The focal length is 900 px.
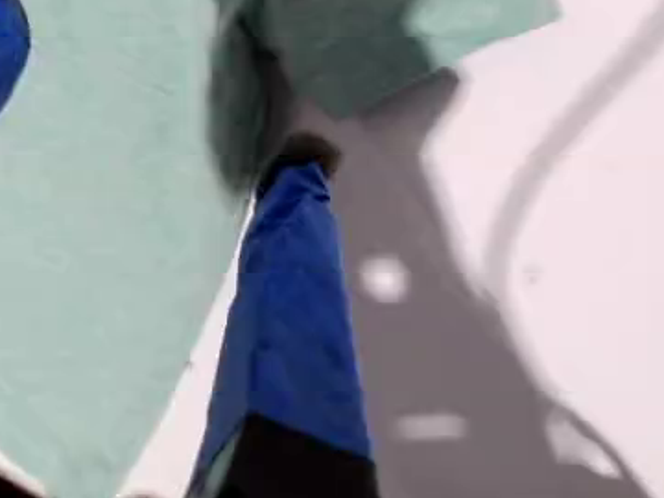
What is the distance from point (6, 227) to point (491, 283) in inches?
7.50

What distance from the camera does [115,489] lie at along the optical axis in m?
0.37

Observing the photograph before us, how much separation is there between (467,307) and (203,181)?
0.10 m

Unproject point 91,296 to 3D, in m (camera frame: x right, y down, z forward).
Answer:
(-0.095, 0.019, 0.351)

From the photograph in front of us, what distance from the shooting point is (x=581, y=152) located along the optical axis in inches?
10.88

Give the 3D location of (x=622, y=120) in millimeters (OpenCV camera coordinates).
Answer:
(84, -37, 270)

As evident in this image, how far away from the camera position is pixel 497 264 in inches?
11.54

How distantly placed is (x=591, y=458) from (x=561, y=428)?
13 millimetres

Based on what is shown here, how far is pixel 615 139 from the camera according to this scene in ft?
0.89

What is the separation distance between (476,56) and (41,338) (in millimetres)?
207

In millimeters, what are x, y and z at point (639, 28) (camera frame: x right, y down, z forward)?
(86, -62, 262)

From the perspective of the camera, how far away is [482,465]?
0.31 meters

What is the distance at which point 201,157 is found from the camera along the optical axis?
0.32 metres

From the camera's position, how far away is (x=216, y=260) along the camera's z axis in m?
0.33

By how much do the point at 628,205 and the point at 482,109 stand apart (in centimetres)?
5.1

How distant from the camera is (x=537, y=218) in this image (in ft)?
0.94

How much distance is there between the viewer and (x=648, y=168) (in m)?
0.27

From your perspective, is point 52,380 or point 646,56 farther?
point 52,380

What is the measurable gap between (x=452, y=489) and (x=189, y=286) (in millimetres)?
117
